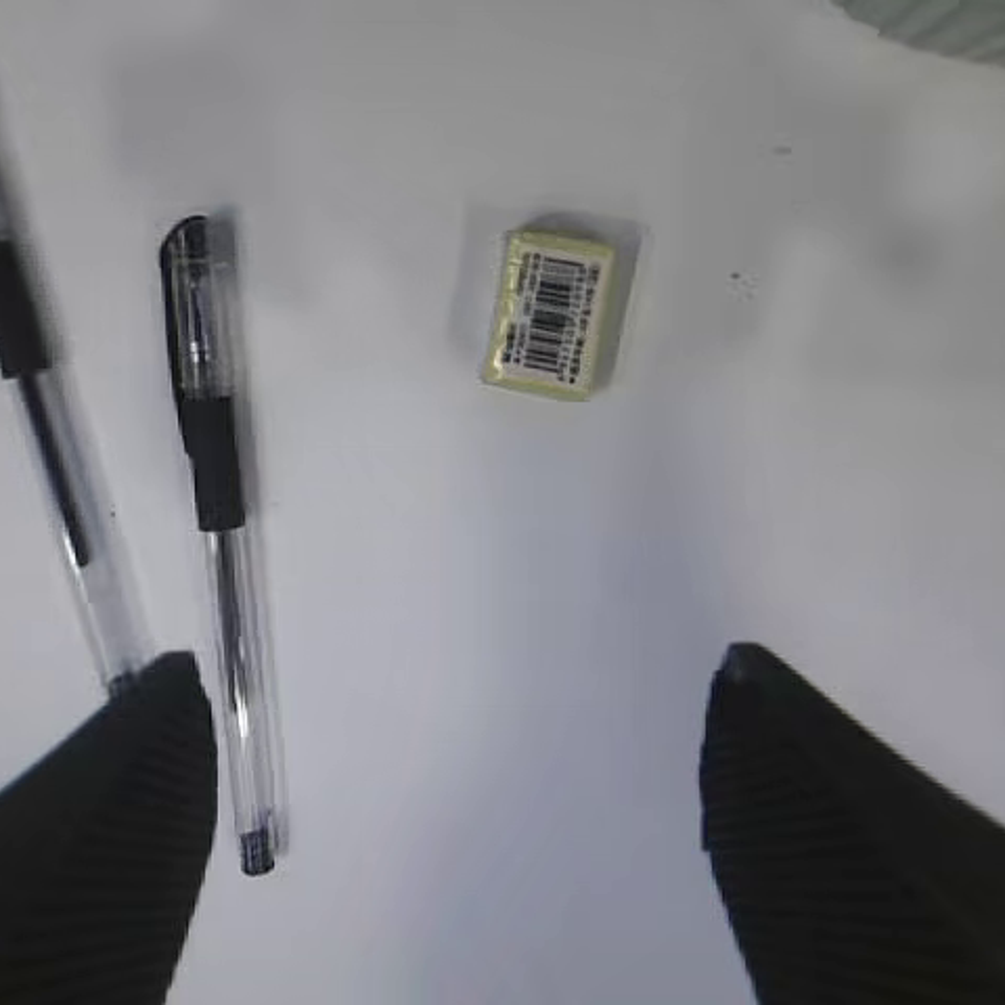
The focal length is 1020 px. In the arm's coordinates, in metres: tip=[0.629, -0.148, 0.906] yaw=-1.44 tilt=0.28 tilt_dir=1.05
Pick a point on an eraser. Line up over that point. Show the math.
Eraser: pixel (557, 313)
Where the gripper would land: (549, 461)
Gap right in the picture ≈ 0.001 m
Gap up in the picture ≈ 0.032 m
Picture right, in the arm's axes = (cos(yaw), sin(yaw)) = (cos(-1.44), sin(-1.44)) = (0.130, -0.991)
Picture up, in the arm's axes = (-sin(yaw), cos(yaw)) = (0.991, 0.130)
Move = gap right · picture right + gap up · picture up = 0.001 · (0.130, -0.991) + 0.032 · (0.991, 0.130) = (0.032, 0.003) m
New position = tip + move = (0.629, -0.148) + (0.032, 0.003) = (0.661, -0.145) m
Distance to move = √(0.032² + 0.003²) = 0.032 m
Lined up before the move (within 0.02 m)? 0.032 ≥ 0.02, so no
